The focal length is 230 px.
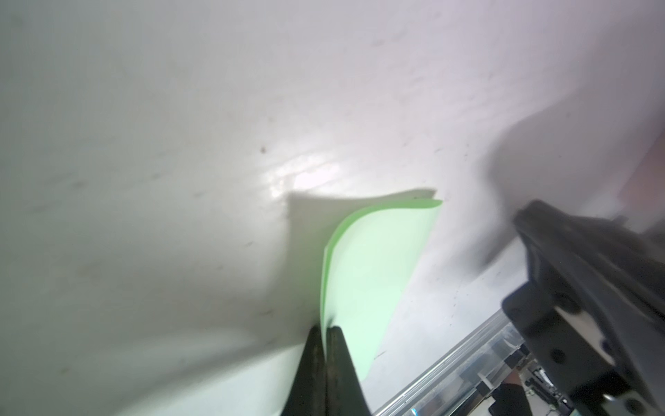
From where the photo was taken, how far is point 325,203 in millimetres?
64

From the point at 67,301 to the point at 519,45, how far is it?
12.5 cm

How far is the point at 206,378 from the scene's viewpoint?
0.08 metres

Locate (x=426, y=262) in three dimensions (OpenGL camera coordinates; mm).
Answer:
(46, -25, -110)

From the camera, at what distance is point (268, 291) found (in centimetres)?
7.4

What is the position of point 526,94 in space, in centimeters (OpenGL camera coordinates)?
(6.7, 3.5, -7.9)

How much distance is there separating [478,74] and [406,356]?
7.27 inches

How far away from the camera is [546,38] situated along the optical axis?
71mm

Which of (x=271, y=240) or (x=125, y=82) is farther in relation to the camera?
(x=271, y=240)

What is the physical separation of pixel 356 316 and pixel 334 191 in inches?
2.73

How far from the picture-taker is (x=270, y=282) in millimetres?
72

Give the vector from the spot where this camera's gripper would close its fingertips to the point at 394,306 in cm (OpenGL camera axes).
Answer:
(3.4, 0.1, -2.4)

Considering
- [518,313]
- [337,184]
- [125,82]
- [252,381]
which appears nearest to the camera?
[125,82]

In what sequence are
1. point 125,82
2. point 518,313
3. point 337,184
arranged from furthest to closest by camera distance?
point 518,313, point 337,184, point 125,82

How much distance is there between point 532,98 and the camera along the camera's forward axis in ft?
0.27

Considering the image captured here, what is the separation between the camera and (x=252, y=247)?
0.203 ft

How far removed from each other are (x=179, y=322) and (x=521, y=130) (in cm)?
13.0

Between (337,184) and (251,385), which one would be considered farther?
(251,385)

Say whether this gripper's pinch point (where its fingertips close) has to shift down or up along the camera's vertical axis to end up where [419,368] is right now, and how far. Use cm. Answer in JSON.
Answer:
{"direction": "down", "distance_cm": 9.4}

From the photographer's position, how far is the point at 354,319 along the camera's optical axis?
0.11 m

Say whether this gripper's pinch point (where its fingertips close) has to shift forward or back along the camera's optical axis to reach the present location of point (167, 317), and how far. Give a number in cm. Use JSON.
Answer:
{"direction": "back", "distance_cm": 3.5}

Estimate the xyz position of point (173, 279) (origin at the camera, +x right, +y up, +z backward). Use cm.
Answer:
(-3.7, -1.7, -5.6)

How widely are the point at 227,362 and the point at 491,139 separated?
0.390 ft

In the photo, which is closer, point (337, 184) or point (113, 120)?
point (113, 120)

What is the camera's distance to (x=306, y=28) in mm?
41

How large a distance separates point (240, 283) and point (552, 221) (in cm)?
11.0

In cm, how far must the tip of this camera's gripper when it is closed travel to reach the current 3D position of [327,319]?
0.7
